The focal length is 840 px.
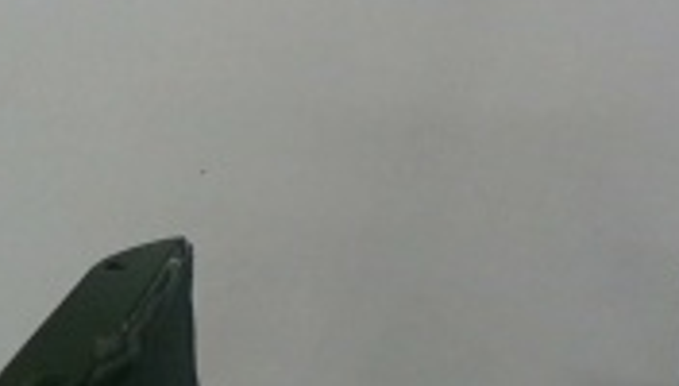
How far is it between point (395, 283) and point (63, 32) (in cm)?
10.4

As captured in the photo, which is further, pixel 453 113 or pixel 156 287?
pixel 453 113

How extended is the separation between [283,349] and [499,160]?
0.167ft

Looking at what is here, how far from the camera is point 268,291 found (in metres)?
0.14

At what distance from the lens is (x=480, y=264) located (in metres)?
0.14

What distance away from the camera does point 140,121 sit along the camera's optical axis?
0.17m

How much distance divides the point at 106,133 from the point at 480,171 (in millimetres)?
77

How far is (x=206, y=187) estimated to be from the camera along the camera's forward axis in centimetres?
15.9

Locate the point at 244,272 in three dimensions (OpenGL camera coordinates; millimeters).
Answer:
(-16, -14, -146)

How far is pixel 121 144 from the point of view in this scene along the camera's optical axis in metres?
0.17

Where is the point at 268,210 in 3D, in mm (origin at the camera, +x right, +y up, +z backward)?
(-13, -3, -153)

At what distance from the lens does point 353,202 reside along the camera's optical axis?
0.493 feet

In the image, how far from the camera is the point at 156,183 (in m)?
0.16

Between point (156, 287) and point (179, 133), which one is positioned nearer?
point (156, 287)

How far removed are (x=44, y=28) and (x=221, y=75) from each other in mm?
50

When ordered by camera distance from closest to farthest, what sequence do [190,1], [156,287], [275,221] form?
[156,287] → [275,221] → [190,1]

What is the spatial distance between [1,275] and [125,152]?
0.109ft

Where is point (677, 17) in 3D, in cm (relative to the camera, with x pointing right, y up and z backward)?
(6.5, 3.4, -16.1)

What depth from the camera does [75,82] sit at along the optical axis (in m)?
0.18

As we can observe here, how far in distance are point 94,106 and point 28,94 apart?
1.7 cm

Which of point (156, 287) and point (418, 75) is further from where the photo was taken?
point (418, 75)

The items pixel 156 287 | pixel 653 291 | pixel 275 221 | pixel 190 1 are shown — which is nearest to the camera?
pixel 156 287

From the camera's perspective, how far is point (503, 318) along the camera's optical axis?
13.1 cm
